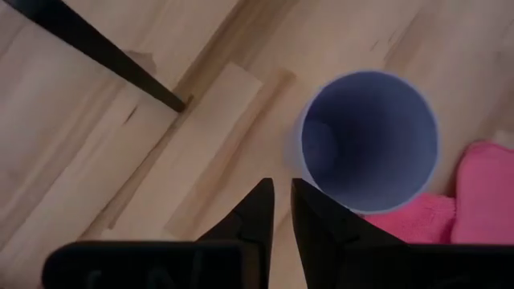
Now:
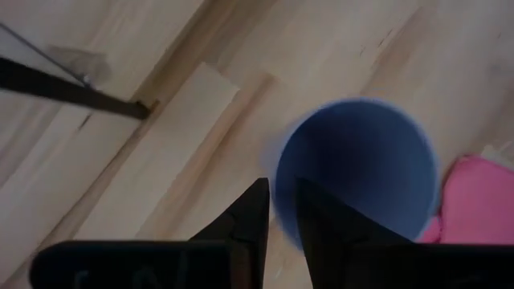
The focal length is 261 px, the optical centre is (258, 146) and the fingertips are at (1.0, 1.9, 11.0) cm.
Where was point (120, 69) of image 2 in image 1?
[164, 66]
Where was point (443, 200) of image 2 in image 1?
[456, 184]
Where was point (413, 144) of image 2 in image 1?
[422, 122]
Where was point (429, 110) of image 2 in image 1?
[438, 98]
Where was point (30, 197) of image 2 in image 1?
[83, 183]
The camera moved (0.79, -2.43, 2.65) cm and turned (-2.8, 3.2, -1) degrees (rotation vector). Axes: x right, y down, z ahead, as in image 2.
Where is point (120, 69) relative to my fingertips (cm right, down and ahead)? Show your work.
In image 1: (164, 66)
Lens distortion: small
With the camera's turn undone = (164, 66) rotated by (2.8, -3.2, 1) degrees = (147, 48)
Parallax in x = 147 - 120 = 27 px
Pixels from centre = 147 - 258 = -111 px
Depth = (focal length · move right - pixels from centre · move ahead) / parallax = (261 · 0.79 - (-111) · 2.65) / 27 = (206.19 - (-294.15)) / 27 = 500.34 / 27 = 18.5 cm
Right of the camera ≈ -9.9 cm
Down from the camera ≈ -5.6 cm
Offset = (right, down, depth) - fingertips = (-9.9, -5.6, 18.5) - (1.0, 1.9, 11.0) = (-10.9, -7.5, 7.5) cm
Between the fingers? no
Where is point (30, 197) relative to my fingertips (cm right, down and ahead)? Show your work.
In image 1: (83, 183)
Lens distortion: small
With the camera's turn undone = (83, 183) rotated by (2.8, -3.2, 1) degrees = (62, 168)
Parallax in x = 62 - 30 = 32 px
Pixels from centre = 62 - 258 = -196 px
Depth = (focal length · move right - pixels from centre · move ahead) / parallax = (261 · 0.79 - (-196) · 2.65) / 32 = (206.19 - (-519.4)) / 32 = 725.59 / 32 = 22.7 cm
Right of the camera ≈ -20.2 cm
Down from the camera ≈ 4.5 cm
Offset = (right, down, depth) - fingertips = (-20.2, 4.5, 22.7) - (1.0, 1.9, 11.0) = (-21.2, 2.6, 11.7) cm
Between the fingers? no
